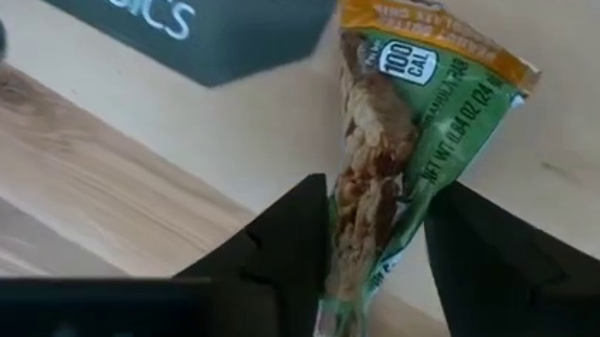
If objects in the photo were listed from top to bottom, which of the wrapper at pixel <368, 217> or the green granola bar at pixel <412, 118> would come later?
The wrapper.
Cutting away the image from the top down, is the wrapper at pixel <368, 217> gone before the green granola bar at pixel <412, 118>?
No.
